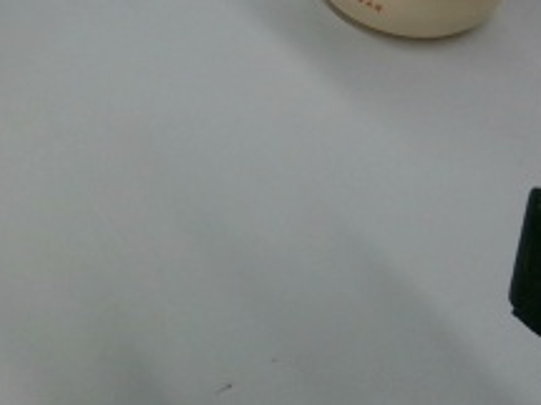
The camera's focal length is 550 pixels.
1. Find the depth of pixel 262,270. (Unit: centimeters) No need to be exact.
21 cm
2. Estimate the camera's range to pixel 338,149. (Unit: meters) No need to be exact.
0.25 m
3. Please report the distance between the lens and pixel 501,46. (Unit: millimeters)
300 mm
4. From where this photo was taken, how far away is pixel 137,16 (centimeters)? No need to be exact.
28 cm
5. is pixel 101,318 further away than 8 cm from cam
Yes
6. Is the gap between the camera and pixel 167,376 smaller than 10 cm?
No
